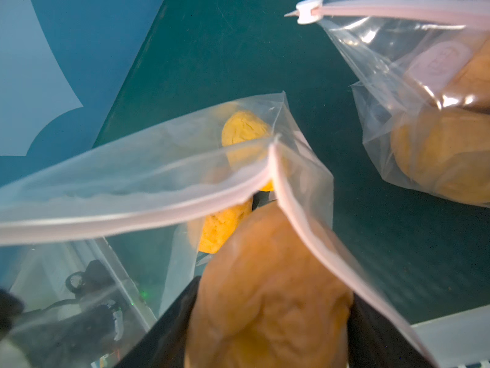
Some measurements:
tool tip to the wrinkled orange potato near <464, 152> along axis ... 6.7cm.
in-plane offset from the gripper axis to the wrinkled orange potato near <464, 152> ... 13.0cm to the right, then 3.9cm up.
